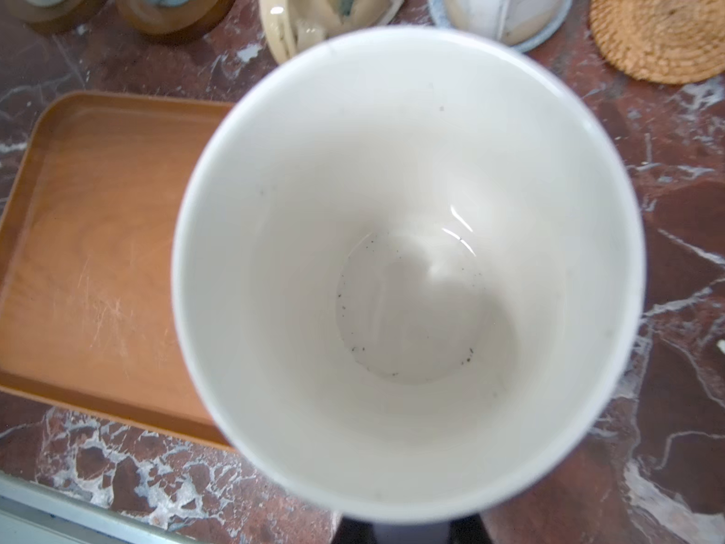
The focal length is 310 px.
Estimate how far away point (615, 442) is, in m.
0.184
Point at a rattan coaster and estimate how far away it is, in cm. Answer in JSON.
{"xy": [668, 41], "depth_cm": 21.5}
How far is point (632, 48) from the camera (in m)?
0.217
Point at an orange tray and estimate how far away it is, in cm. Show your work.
Position in the image: (78, 344)
Endpoints: (102, 416), (103, 93)
Size in the image = √((103 - 102)² + (416 - 93)²) = 323 px
True size ≈ 24.0 cm
Distance from the camera = focal length × true size / size in the image = 310 × 24.0 / 323 = 23.0 cm
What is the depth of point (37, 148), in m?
0.256
